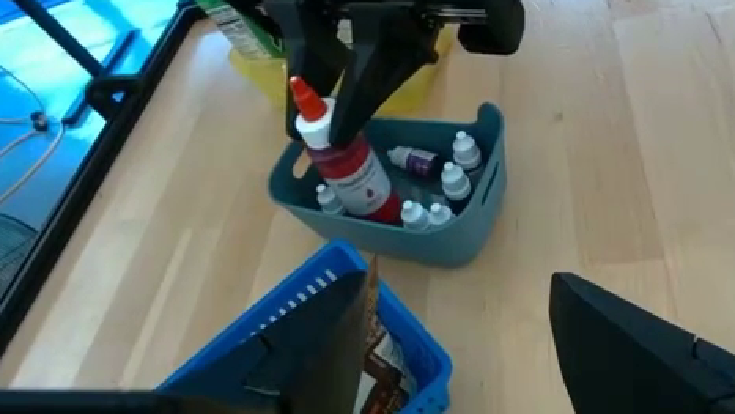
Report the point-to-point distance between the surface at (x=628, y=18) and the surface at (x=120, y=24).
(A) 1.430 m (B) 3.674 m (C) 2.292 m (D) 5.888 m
(B)
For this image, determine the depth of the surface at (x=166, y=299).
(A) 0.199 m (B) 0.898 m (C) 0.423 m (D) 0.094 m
(C)
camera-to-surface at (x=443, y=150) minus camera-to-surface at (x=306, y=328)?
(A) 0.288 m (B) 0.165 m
(A)
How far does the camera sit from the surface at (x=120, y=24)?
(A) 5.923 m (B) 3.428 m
(B)
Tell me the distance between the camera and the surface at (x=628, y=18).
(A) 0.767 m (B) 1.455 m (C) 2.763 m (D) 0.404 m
(D)
